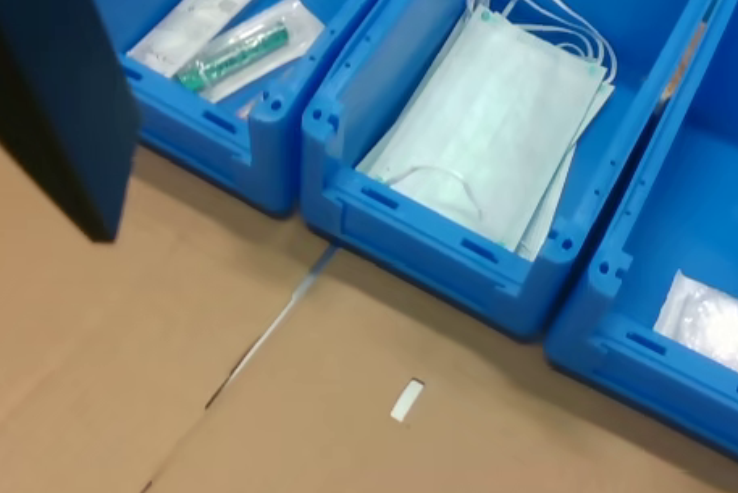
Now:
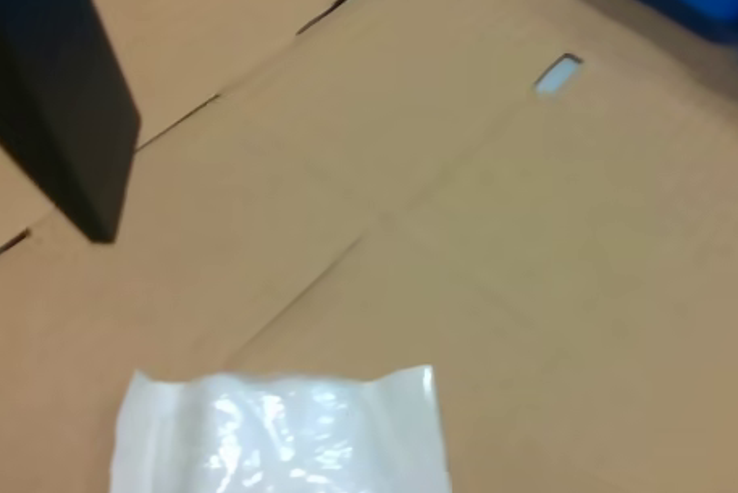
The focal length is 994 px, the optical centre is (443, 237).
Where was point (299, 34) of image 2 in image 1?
[207, 408]
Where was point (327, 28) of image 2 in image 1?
[229, 396]
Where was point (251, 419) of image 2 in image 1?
out of view
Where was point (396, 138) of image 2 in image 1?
[289, 491]
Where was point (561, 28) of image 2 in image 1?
[407, 354]
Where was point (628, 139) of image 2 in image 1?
[461, 453]
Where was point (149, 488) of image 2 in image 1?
out of view
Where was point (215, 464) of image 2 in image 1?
out of view
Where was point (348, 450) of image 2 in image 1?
out of view
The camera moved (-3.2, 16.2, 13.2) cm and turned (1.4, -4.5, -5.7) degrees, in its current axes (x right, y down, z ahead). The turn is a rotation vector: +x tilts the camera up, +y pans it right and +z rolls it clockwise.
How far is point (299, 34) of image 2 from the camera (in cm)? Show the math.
Match in image 1: (207, 408)
Lens distortion: small
Corrected for the turn = (207, 408) rotated by (-1.4, 4.5, 5.7) degrees = (270, 410)
Disparity in y = 410 - 34 = 376 px
Pixels from centre = 410 - 237 = 173 px
Depth = (focal length × move down - pixels from centre × move ahead) / disparity = (994 × 16.2 - 173 × 13.2) / 376 = (16102.8 - 2283.6) / 376 = 13819.2 / 376 = 36.8 cm
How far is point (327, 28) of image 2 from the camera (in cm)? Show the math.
Match in image 1: (229, 396)
Lens distortion: small
Corrected for the turn = (229, 396) rotated by (-1.4, 4.5, 5.7) degrees = (293, 401)
Disparity in y = 401 - 28 = 373 px
Pixels from centre = 401 - 237 = 164 px
Depth = (focal length × move down - pixels from centre × move ahead) / disparity = (994 × 16.2 - 164 × 13.2) / 373 = (16102.8 - 2164.8) / 373 = 13938 / 373 = 37.4 cm
